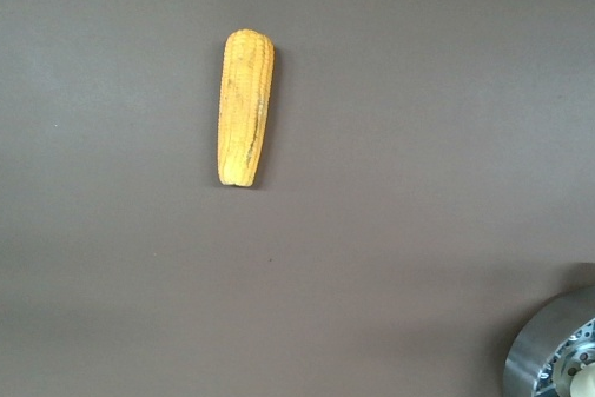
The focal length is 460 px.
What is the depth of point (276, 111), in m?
0.503
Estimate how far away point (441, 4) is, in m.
0.486
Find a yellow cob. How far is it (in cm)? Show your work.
Position in the image: (249, 50)
Edges: (235, 184), (251, 30)
Size in pixels = sqrt((251 - 235)**2 + (184 - 30)**2) = 155 px
Actual size ~ 15.1 cm
Depth = focal length * actual size / size in pixels = 460 * 15.1 / 155 = 44.8 cm
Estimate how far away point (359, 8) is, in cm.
48.4
